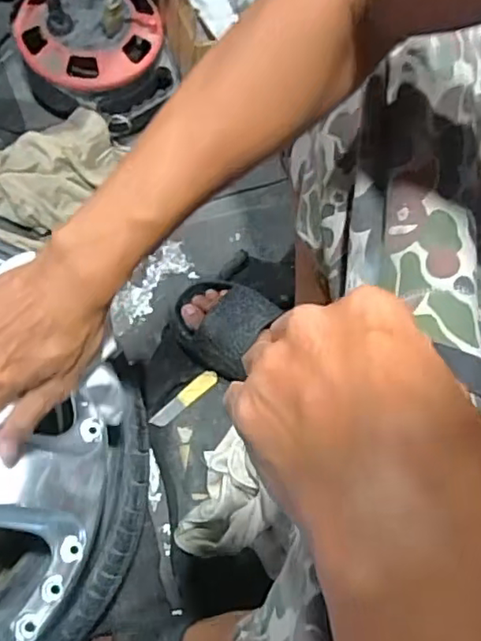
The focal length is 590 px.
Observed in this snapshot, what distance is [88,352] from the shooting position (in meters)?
0.396

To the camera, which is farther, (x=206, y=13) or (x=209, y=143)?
(x=206, y=13)

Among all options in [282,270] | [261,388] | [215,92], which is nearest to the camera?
[261,388]

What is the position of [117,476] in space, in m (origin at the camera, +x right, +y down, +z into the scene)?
(-0.119, 0.152, 0.536)

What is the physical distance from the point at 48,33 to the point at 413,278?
0.717 m

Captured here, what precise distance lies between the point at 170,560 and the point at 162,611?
61 mm

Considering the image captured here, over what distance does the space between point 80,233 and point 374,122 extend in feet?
0.730

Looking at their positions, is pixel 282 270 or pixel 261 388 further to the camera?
pixel 282 270

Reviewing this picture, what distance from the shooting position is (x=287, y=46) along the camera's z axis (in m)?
0.350

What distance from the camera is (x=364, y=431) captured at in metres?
0.183

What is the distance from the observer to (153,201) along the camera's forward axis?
1.208ft

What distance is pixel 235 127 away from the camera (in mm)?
366

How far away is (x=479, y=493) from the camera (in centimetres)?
16.7

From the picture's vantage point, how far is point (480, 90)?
1.574ft

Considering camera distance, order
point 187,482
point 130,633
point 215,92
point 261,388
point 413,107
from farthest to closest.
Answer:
point 187,482 → point 130,633 → point 413,107 → point 215,92 → point 261,388

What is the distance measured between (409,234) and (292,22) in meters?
0.146

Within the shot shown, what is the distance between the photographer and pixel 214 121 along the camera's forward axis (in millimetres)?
361

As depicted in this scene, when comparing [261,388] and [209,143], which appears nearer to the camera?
[261,388]

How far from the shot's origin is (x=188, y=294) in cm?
80.4

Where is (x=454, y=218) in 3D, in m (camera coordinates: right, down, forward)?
(0.136, -0.062, 0.412)

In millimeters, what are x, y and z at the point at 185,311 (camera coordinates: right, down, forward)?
(-76, -7, 773)

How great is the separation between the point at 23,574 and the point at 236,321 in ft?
1.240

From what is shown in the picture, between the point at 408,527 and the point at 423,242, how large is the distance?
0.883 feet
